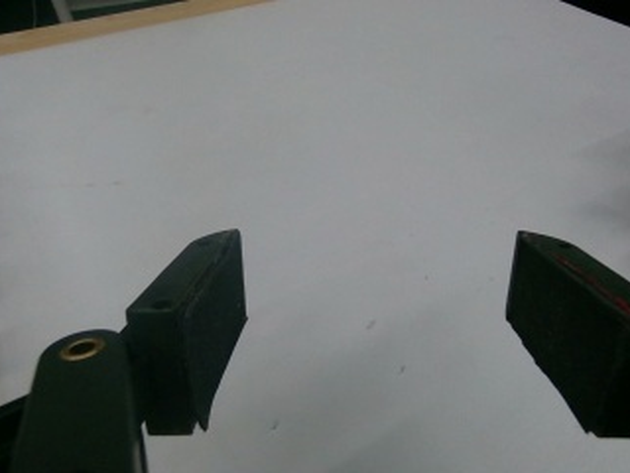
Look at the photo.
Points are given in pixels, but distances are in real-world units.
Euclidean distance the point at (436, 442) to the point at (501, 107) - 23.1 centimetres.
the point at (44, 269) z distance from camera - 19.2 centimetres.
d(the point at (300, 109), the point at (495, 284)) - 16.5 centimetres.
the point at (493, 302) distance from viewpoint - 18.2 centimetres.
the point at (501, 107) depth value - 28.7 centimetres.
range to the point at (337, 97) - 28.9 centimetres.
